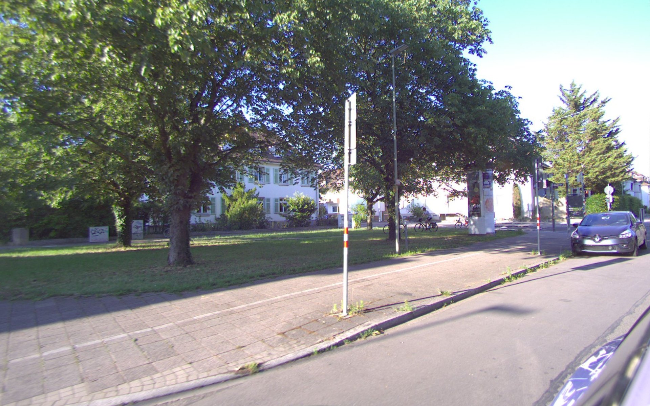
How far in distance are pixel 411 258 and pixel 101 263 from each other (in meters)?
10.2

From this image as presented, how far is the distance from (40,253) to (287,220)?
22.7 metres

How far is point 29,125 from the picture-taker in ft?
29.1

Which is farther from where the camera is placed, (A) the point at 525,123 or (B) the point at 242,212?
(B) the point at 242,212

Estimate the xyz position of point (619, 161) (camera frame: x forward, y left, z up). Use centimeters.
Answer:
(3882, -3448, 418)

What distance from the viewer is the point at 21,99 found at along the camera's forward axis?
20.7 feet

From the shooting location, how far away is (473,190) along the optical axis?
1881cm

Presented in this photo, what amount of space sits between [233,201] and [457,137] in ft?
78.8

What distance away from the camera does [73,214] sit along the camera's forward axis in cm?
2447

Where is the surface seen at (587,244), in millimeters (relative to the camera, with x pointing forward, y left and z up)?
(11414, -9051, -1480)

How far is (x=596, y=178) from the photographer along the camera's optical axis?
3905 centimetres

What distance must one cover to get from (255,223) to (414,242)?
2106cm

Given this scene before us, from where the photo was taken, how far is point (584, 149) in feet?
140

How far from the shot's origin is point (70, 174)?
13361mm

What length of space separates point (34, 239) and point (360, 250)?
22827 millimetres

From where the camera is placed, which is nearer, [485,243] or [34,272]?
[34,272]

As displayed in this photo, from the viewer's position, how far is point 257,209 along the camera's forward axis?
32.6 m

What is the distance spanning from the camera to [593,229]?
1133 cm

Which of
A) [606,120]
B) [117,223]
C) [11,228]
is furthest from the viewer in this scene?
[606,120]

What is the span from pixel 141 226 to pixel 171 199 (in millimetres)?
19310

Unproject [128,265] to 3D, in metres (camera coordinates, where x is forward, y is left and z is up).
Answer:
(10.39, 5.94, -1.99)

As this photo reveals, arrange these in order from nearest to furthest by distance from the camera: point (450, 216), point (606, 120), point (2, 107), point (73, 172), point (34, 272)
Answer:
point (2, 107), point (34, 272), point (73, 172), point (606, 120), point (450, 216)

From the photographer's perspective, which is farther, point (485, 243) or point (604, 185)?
point (604, 185)
